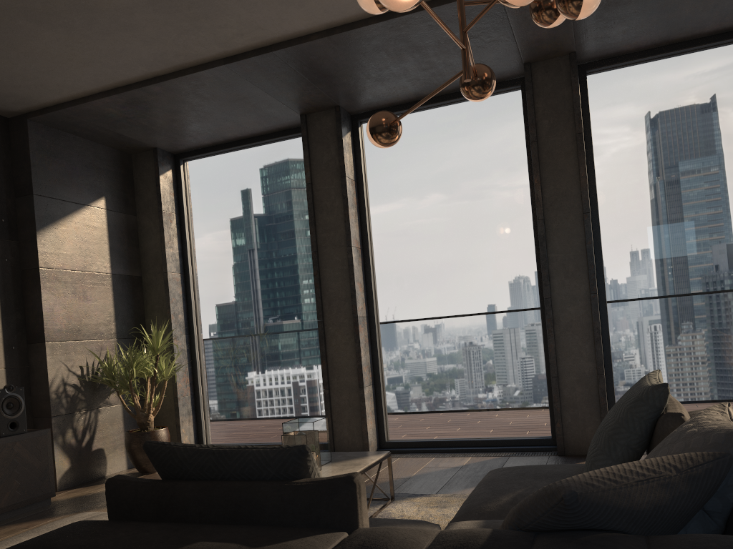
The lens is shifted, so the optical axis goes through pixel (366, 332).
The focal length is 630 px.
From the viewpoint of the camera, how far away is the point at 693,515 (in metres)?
1.41

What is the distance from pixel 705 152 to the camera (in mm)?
4665

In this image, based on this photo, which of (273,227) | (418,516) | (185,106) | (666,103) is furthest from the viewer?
(273,227)

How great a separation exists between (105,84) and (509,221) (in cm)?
328

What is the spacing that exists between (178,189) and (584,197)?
12.6 ft

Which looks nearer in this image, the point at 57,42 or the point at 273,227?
the point at 57,42

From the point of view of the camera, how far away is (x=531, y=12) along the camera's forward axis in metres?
2.95

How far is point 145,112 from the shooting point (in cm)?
516

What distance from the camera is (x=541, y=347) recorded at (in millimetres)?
5115

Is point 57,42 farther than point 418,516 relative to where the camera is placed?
Yes

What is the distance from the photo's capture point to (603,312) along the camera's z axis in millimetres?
4904

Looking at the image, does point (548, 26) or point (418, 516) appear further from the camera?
point (418, 516)

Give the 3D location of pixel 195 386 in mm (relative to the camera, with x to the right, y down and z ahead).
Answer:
(-1700, 536, 6268)

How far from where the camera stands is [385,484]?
4362 mm

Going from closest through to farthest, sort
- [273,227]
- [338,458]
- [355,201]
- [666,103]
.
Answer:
[338,458], [666,103], [355,201], [273,227]

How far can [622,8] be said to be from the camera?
161 inches

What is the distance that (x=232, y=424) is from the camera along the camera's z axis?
6.17 metres

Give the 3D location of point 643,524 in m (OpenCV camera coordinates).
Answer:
(0.57, 0.40, 1.31)

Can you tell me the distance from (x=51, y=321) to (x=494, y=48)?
4.03 metres

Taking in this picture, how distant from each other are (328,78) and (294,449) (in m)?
3.90

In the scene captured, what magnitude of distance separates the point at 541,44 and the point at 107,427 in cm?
472

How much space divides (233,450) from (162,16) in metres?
3.20

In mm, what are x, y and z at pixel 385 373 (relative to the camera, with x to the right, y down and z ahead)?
(168, 365, 5595)
